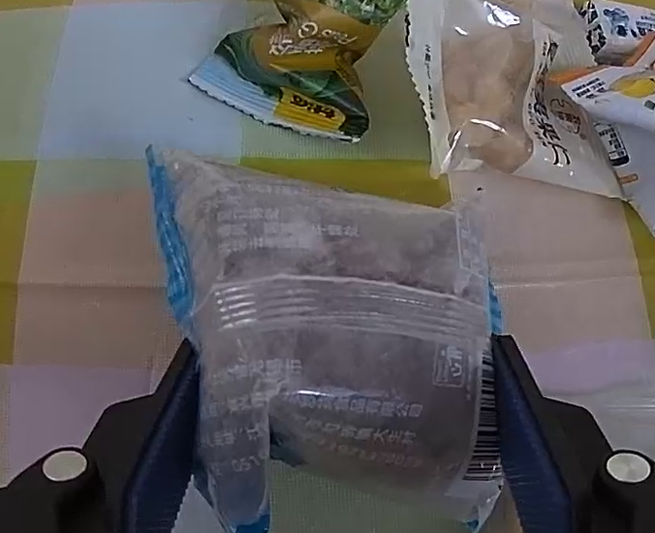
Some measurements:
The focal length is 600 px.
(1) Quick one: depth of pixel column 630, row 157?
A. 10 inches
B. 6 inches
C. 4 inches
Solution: B
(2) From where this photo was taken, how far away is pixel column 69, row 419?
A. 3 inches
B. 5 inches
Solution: B
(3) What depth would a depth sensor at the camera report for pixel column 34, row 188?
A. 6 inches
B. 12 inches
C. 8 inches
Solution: A
